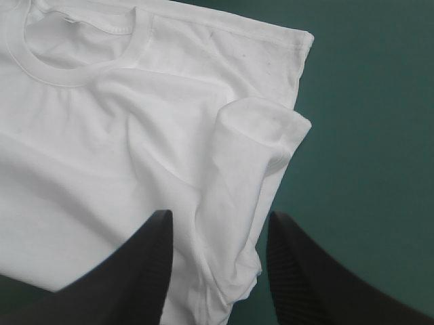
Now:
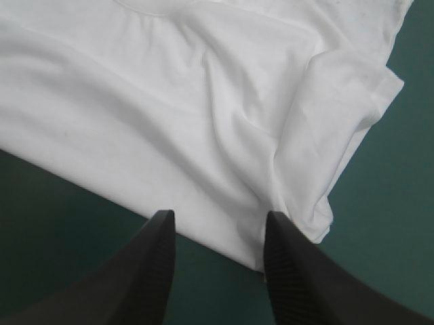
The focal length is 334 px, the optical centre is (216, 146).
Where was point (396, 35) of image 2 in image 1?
[299, 79]
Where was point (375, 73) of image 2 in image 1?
[282, 117]
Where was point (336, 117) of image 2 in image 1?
[246, 165]
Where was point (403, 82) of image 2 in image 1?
[310, 123]
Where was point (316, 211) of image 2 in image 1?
[239, 264]
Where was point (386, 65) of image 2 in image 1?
[294, 108]
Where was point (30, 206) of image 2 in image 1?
out of view
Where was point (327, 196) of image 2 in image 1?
[254, 244]
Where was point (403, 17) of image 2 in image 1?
[304, 62]
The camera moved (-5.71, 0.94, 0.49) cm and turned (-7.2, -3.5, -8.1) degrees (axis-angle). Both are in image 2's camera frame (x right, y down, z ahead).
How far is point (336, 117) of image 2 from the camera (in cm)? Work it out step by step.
Match in image 1: (246, 165)
Lens distortion: small
With the camera's turn undone = (246, 165) rotated by (7.2, 3.5, 8.1) degrees = (267, 129)
Disparity in x = 267 - 336 = -69 px
Pixels from centre = 267 - 216 = 51 px
Depth = (focal length * move right - pixels from centre * move ahead) / disparity = (334 * (-5.71) - 51 * 0.49) / (-69) = (-1907.14 - 24.99) / (-69) = -1932.13 / (-69) = 28.0 cm
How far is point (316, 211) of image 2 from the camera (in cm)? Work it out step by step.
Match in image 1: (239, 264)
Lens distortion: small
With the camera's turn undone = (239, 264) rotated by (7.2, 3.5, 8.1) degrees = (245, 222)
Disparity in x = 245 - 316 = -71 px
Pixels from centre = 245 - 216 = 29 px
Depth = (focal length * move right - pixels from centre * move ahead) / disparity = (334 * (-5.71) - 29 * 0.49) / (-71) = (-1907.14 - 14.21) / (-71) = -1921.35 / (-71) = 27.1 cm
